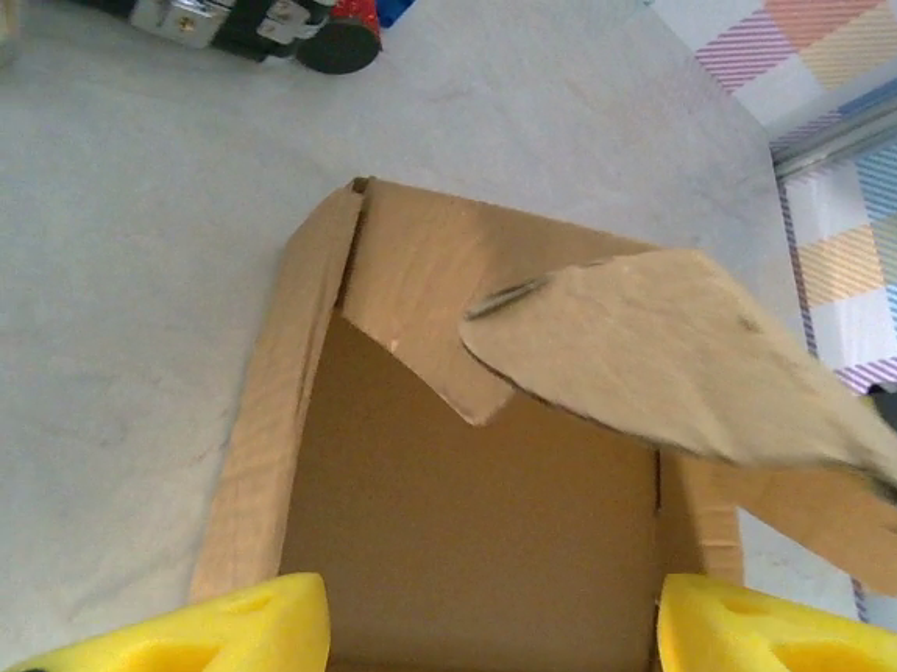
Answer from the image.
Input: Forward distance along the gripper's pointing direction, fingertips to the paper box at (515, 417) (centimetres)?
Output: 21.1 centimetres
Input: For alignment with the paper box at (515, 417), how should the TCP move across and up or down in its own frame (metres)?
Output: 0.013 metres right / 0.088 metres down
